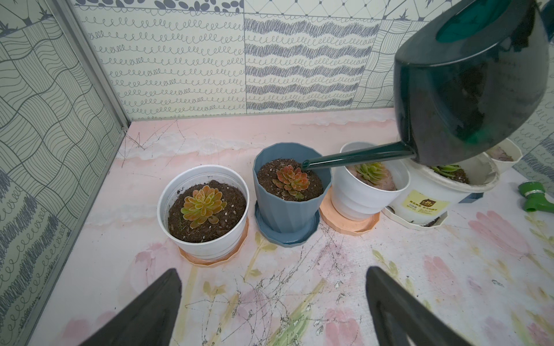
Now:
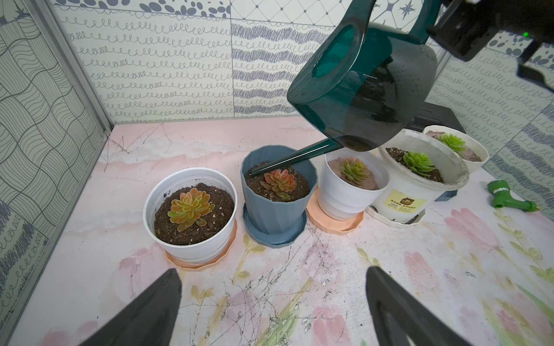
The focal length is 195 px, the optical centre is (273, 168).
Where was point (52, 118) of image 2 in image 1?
[73, 115]
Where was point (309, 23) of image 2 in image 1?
[324, 15]
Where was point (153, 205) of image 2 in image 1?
[167, 201]
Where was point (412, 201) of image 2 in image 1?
[433, 202]
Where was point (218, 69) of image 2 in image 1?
[231, 64]
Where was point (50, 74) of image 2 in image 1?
[71, 73]
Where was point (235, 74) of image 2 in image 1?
[248, 69]
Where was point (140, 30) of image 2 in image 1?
[155, 27]
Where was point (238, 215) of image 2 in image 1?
[250, 213]
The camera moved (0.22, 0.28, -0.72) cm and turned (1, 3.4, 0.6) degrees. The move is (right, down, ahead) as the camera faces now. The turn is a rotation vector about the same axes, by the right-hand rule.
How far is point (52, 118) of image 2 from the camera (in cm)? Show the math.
Same point in image 1: (73, 115)
Lens distortion: small
Without the rotation = (73, 115) rotated by (-1, -3.4, -0.6) degrees = (48, 118)
Disparity in x = 48 - 52 = -4 px, too small to triangulate
Depth ≈ 42.6 cm
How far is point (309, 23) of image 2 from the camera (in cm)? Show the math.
Same point in image 1: (324, 15)
Lens distortion: small, but non-square pixels can throw off triangulation
Depth ≈ 56.7 cm
